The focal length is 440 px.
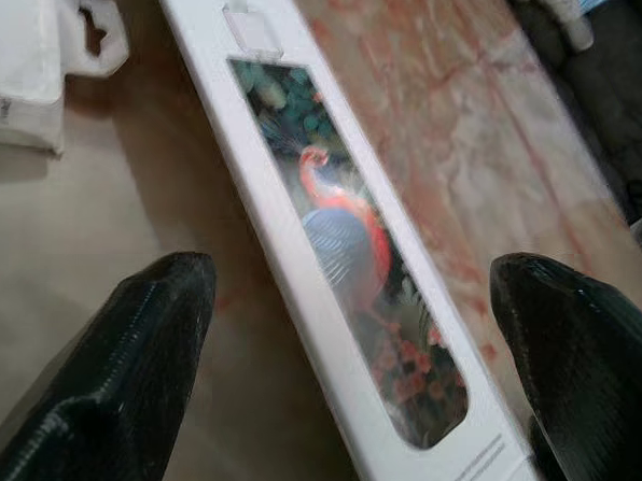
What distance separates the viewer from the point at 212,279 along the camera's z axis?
10.3 cm

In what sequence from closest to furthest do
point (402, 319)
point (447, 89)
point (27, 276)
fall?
1. point (27, 276)
2. point (402, 319)
3. point (447, 89)

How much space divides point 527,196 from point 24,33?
283mm

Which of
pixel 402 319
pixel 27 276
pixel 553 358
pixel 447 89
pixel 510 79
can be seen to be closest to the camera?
pixel 553 358

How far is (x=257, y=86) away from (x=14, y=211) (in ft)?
0.25

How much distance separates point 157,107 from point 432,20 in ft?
0.93

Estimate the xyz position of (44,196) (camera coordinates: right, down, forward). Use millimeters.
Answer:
(-75, -12, 118)

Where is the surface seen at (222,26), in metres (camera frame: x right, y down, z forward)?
(-0.031, -0.068, 0.138)

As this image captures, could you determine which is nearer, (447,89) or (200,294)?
(200,294)

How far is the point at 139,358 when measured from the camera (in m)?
0.06

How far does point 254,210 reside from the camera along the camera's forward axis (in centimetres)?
11.7

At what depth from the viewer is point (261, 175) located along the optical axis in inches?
4.78

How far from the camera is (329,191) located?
13.5 centimetres

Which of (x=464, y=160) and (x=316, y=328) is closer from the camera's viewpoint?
(x=316, y=328)

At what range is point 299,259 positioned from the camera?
117 mm

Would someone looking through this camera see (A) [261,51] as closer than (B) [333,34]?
Yes

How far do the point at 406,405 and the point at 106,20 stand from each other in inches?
6.04

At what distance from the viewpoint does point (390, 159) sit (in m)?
0.22

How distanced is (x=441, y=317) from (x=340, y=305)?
0.137 feet

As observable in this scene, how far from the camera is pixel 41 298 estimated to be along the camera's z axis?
0.350ft

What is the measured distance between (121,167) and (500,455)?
14.6 centimetres

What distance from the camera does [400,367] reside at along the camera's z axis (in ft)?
0.41

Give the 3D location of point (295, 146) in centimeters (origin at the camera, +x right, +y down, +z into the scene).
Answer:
(-0.8, -2.9, 13.4)
